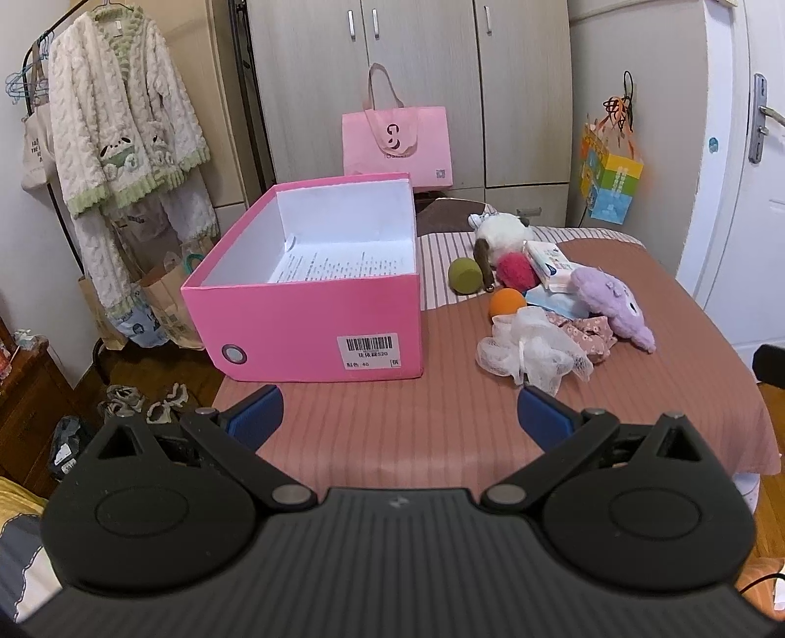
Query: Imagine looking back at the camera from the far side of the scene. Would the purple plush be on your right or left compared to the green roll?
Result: left
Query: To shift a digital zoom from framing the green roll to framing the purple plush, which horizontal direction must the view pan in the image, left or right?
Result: right
